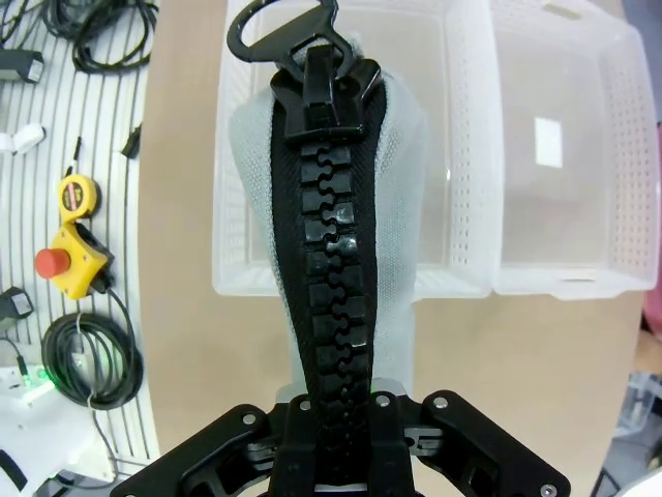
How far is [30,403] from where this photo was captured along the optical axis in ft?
1.23

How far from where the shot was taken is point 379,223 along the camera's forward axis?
10.7cm

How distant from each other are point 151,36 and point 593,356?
0.73 meters

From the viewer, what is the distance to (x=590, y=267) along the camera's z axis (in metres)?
0.35

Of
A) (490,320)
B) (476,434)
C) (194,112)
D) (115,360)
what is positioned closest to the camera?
(476,434)

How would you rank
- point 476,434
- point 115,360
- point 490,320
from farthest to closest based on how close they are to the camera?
1. point 115,360
2. point 490,320
3. point 476,434

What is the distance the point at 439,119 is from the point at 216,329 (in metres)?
0.29

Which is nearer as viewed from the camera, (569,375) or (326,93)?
(326,93)

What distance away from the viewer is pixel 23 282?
1.498ft

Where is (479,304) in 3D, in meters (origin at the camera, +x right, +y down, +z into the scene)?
(0.148, 0.049, 0.354)

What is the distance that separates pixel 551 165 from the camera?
342mm

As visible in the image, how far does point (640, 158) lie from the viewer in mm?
295

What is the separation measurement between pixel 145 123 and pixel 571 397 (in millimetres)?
566

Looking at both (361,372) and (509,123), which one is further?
(509,123)

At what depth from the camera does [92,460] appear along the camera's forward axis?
46.9 centimetres

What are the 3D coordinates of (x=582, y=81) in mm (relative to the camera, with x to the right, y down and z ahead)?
(292, -203, 334)

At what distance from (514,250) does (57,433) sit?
0.64 m

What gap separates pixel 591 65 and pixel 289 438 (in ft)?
1.61

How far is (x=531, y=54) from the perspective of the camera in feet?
1.08

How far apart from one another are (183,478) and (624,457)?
2.10 m

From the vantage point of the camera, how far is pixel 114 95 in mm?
444

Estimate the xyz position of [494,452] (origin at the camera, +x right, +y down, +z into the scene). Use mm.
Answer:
(41, 49, 79)

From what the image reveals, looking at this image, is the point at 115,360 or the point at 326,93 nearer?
the point at 326,93
